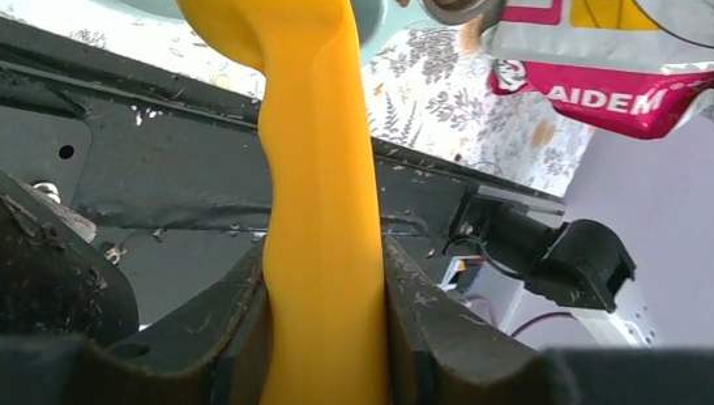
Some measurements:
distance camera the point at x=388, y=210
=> 476mm.
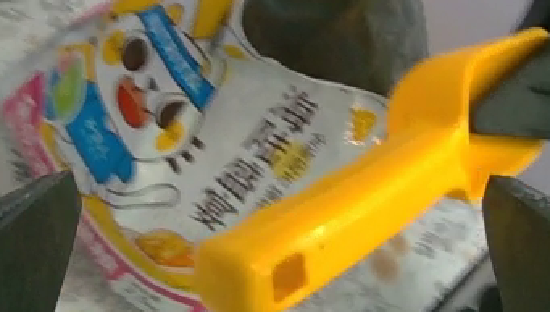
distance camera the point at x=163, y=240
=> 457mm.
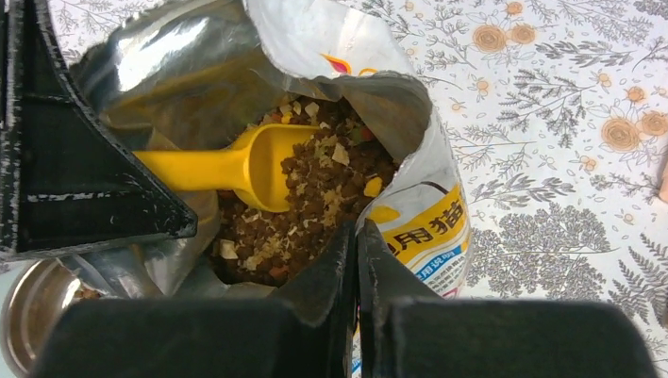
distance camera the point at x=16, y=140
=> 150mm.
